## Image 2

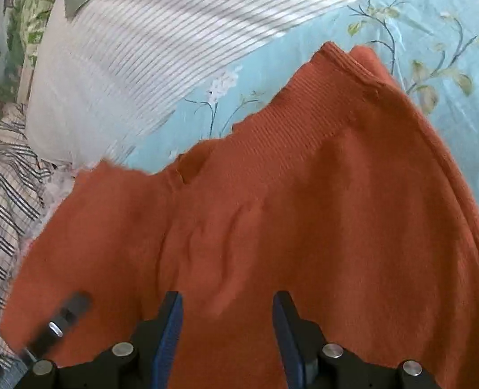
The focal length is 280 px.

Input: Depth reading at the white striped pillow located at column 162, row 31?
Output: about 14.5 inches
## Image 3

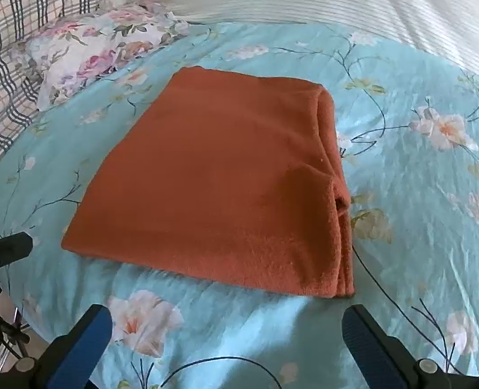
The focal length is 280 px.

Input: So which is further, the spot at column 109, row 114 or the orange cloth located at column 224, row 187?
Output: the spot at column 109, row 114
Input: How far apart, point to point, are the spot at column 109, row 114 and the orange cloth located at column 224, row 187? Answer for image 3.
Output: about 12.3 inches
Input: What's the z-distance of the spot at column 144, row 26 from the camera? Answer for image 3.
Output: about 23.6 inches
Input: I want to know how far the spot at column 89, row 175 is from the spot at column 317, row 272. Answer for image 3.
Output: about 11.1 inches
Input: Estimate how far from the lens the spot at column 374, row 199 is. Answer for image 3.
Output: about 9.3 inches
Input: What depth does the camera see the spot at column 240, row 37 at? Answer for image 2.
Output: about 14.5 inches
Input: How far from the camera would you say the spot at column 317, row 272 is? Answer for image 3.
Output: about 6.8 inches
